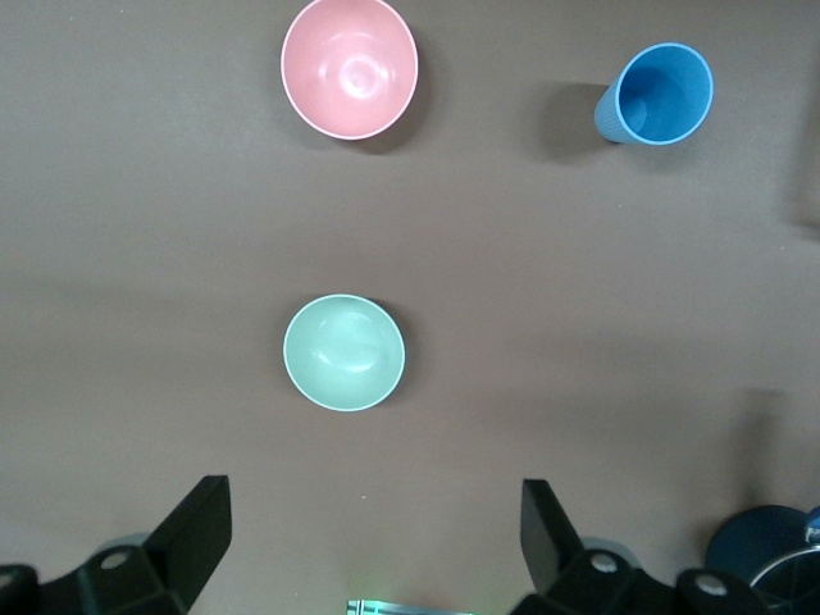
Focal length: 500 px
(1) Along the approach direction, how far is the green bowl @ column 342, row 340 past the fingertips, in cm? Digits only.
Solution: 42.9
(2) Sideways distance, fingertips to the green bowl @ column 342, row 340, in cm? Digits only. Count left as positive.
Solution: 6.9
